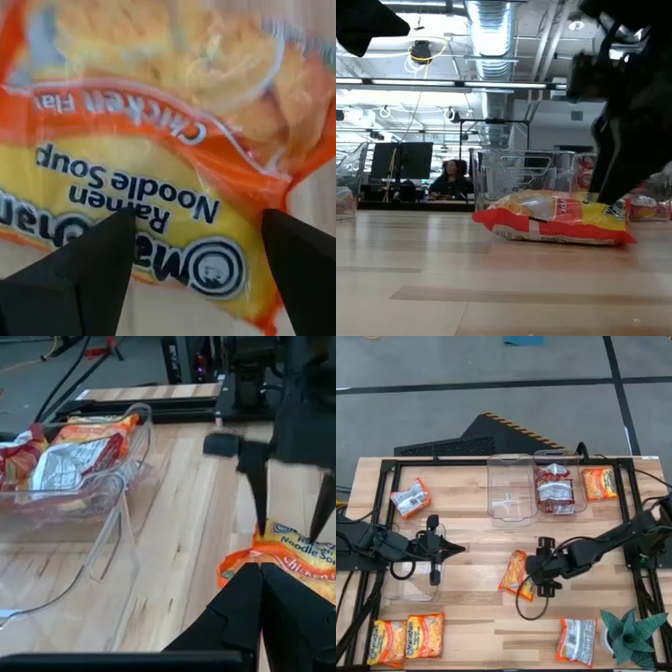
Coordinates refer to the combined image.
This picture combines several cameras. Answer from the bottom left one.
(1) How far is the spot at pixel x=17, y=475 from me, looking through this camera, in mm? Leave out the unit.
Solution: 484
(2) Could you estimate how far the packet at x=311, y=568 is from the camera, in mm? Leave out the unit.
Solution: 343
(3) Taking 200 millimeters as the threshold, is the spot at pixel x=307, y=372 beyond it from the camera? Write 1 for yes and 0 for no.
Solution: 1
